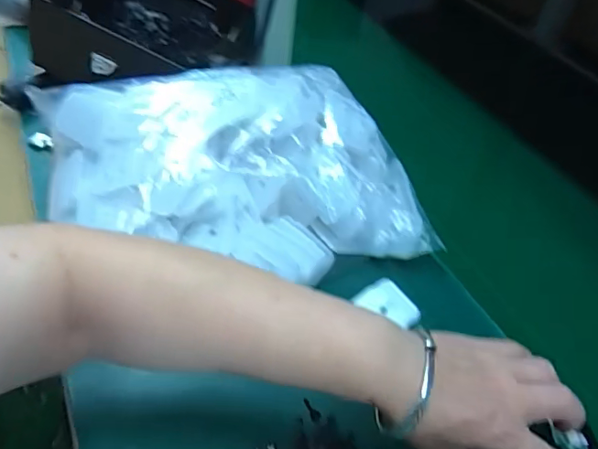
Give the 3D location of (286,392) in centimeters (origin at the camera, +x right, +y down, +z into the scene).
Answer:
(-1.0, 12.9, 39.3)

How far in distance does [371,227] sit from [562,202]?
26.3 cm

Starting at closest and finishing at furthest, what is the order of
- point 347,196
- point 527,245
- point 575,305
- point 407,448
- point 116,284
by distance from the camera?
point 116,284
point 407,448
point 347,196
point 575,305
point 527,245

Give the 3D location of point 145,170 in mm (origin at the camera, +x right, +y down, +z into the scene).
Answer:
(-132, -46, 442)

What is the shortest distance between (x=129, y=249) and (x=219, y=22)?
54.1 centimetres

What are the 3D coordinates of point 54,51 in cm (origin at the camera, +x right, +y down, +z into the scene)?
(-27.2, -19.2, 57.2)

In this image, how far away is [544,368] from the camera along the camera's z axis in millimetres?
319

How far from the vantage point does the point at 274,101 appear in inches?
19.44

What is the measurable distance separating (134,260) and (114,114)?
9.57 inches

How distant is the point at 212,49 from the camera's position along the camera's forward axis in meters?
0.695

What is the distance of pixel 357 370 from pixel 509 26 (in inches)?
34.41

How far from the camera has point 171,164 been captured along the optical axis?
17.51 inches

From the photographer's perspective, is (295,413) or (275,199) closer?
(295,413)

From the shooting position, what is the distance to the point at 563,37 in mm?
902

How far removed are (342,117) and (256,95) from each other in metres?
0.086

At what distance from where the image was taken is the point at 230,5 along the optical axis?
0.720 meters

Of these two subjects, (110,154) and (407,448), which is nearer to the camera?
(407,448)

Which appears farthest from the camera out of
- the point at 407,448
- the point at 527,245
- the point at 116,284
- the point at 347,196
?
the point at 527,245

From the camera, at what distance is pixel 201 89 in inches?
19.68

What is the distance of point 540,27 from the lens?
36.50 inches

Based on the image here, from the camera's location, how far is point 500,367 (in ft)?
1.035

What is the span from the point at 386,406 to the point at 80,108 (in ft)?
1.301
